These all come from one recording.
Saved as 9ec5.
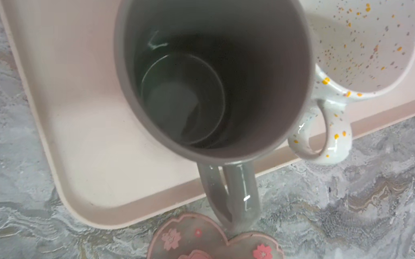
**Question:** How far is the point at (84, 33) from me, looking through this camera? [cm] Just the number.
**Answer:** 20.3

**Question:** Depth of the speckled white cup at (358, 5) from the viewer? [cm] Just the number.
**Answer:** 18.8

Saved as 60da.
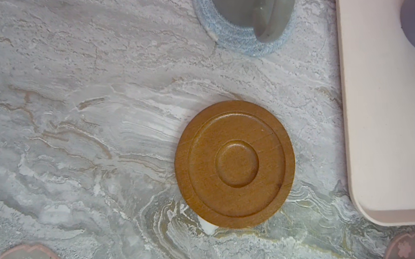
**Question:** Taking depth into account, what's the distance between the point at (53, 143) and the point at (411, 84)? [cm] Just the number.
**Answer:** 35.7

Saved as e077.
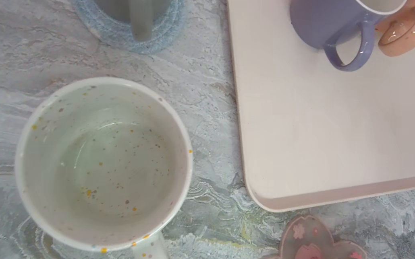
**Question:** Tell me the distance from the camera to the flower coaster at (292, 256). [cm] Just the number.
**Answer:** 27.1

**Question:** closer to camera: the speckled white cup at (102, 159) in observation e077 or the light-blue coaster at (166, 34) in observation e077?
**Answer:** speckled white cup

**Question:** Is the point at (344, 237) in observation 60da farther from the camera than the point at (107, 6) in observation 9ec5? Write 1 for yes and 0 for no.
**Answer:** 1

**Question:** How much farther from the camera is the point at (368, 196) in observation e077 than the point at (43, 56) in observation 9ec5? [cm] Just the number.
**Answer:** 9.1

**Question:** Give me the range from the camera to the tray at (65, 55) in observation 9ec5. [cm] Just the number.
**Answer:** 19.9

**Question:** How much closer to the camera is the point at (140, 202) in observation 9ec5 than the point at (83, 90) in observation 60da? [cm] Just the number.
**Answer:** 5.4

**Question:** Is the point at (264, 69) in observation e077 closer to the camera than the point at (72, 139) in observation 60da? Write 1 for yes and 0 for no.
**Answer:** 0

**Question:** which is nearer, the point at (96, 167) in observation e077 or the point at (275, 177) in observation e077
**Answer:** point at (96, 167) in observation e077

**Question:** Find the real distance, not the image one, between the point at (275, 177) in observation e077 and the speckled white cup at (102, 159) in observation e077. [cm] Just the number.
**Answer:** 16.8

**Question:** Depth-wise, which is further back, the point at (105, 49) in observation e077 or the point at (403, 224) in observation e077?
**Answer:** point at (403, 224) in observation e077

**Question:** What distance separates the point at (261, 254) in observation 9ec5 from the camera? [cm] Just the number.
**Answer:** 22.6

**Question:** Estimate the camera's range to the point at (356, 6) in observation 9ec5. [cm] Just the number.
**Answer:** 19.0

